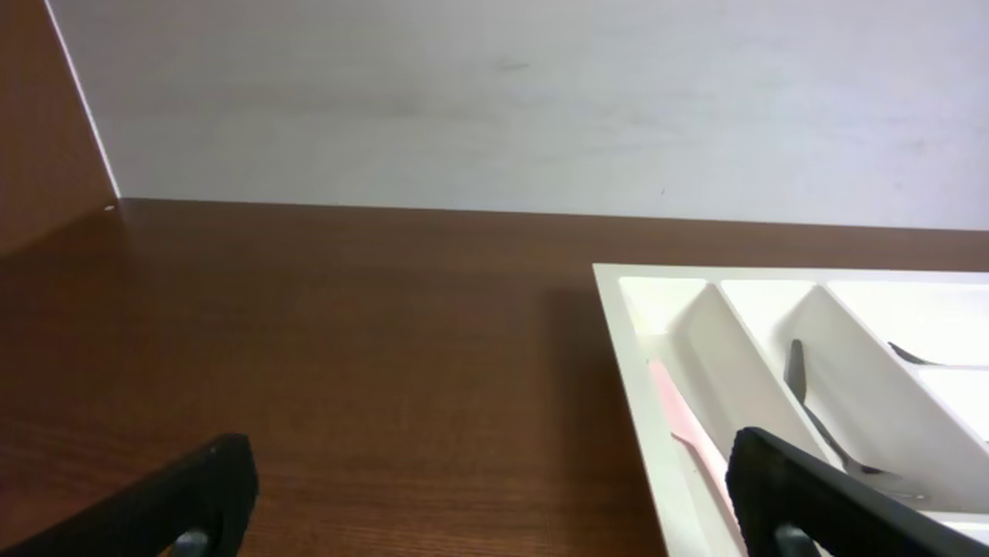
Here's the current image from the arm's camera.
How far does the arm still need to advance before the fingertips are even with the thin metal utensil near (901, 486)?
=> 13 cm.
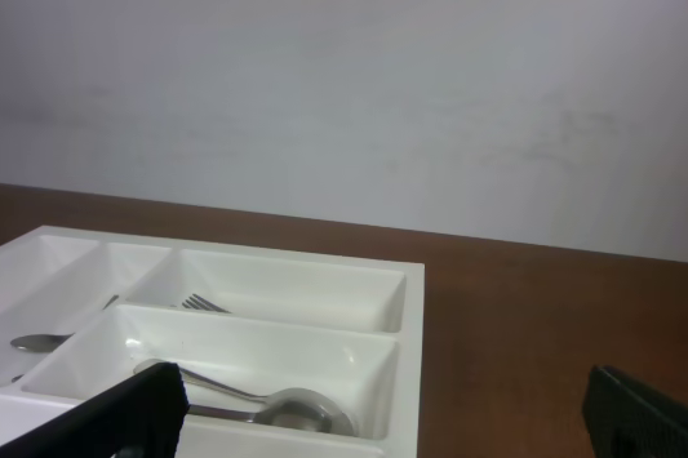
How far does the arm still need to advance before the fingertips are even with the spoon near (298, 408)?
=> 16 cm.
